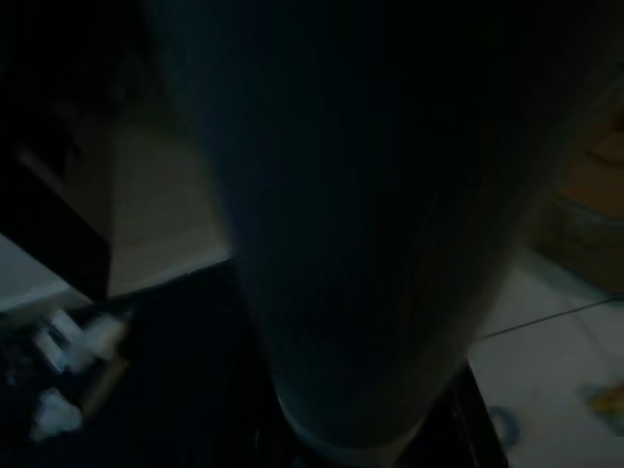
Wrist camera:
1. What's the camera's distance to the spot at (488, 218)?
47 mm
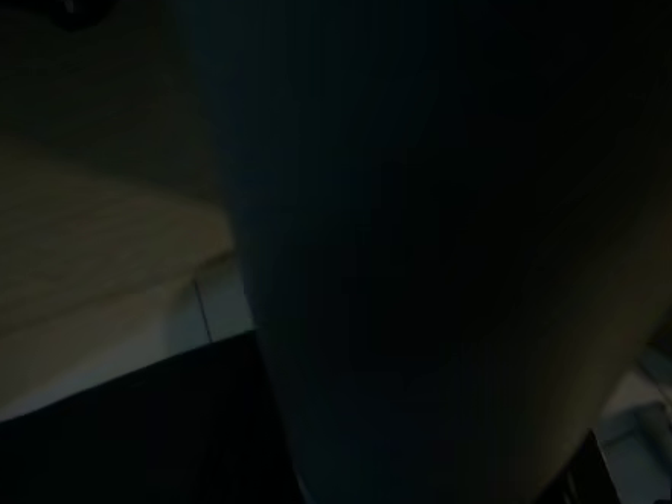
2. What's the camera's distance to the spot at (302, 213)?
54 mm
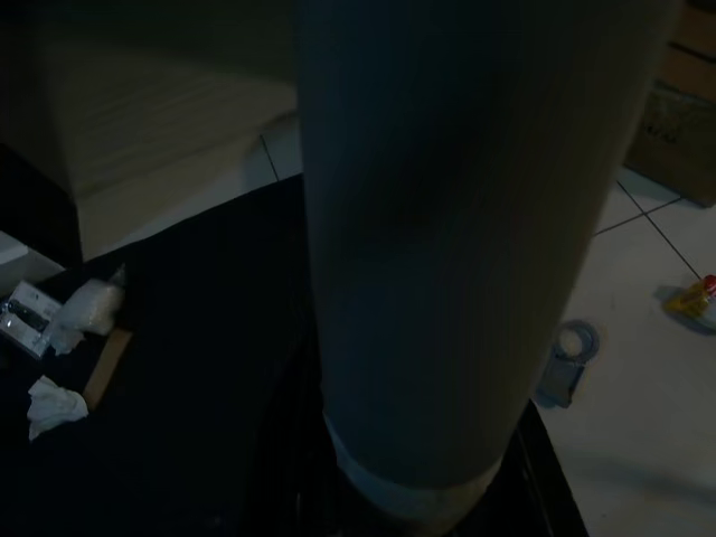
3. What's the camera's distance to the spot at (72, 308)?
829 mm
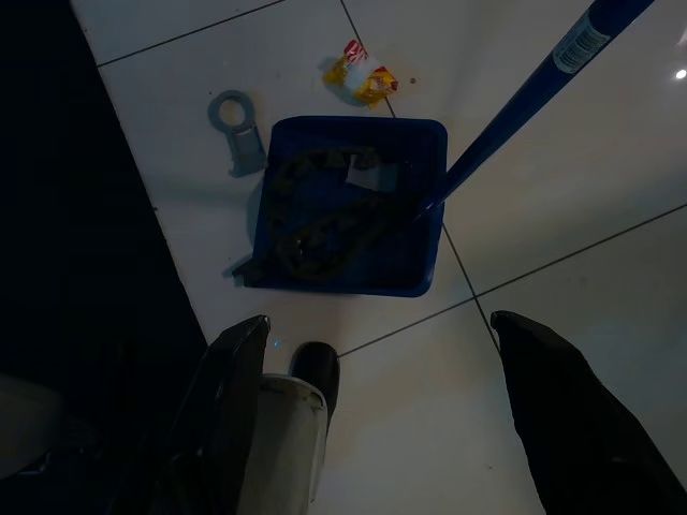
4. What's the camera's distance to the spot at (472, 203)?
705 mm
